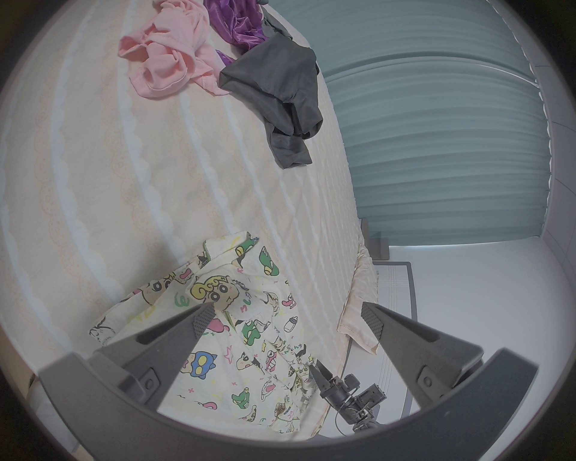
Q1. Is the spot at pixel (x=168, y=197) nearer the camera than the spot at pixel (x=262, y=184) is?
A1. Yes

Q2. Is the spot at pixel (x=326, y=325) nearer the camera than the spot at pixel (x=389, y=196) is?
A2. Yes

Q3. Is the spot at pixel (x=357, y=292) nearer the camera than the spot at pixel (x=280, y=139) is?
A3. No

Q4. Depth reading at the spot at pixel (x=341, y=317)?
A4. Approximately 680 millimetres

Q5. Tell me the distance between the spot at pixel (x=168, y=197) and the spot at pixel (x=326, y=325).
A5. Approximately 592 millimetres

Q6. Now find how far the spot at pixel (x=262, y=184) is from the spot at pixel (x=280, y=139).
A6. Approximately 123 millimetres

